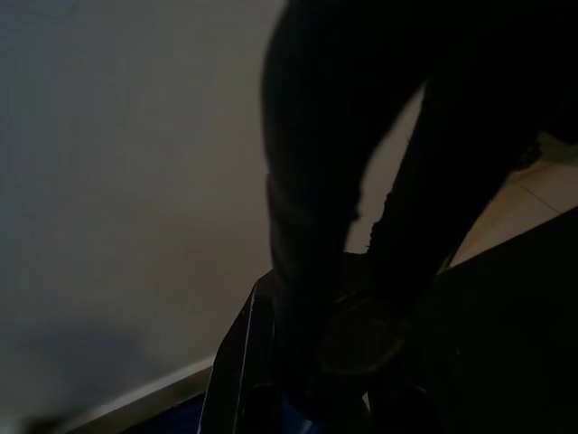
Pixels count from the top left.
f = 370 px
From where the picture was taken, the spot at 397,332 is about 2.6 inches away.
The direct distance between the spot at 363,361 and the spot at 308,219 works out to 1.1 inches.
The depth of the spot at 353,284 is 2.6 inches.
The distance of the spot at 397,332 from the spot at 554,176 is about 38.3 inches.
The vector from the spot at 353,284 to the spot at 267,361 has a length of 0.8 inches.
The z-distance from the camera to the spot at 308,219 is 2.5 inches.
